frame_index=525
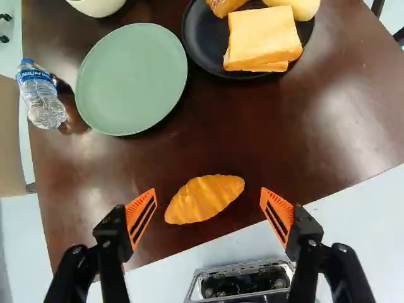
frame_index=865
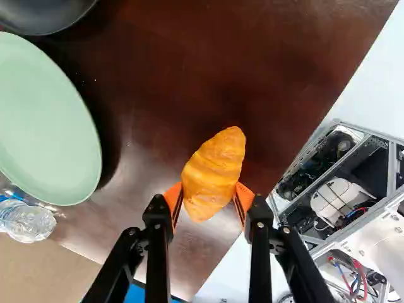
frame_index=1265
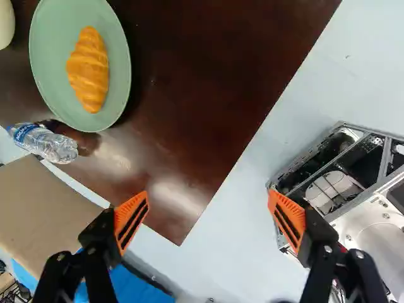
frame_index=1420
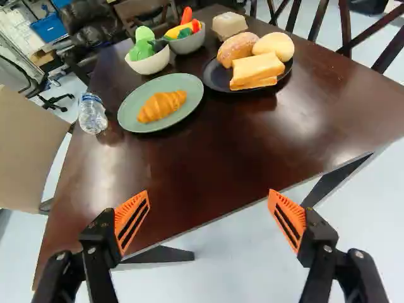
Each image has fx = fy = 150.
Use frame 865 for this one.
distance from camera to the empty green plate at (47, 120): 0.21 meters
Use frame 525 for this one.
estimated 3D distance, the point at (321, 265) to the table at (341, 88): 0.29 meters
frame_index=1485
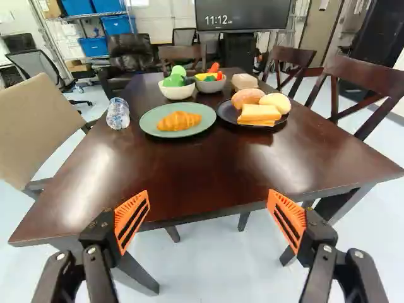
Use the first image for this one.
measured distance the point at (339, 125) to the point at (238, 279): 0.95 meters
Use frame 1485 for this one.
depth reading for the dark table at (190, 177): 0.32 meters
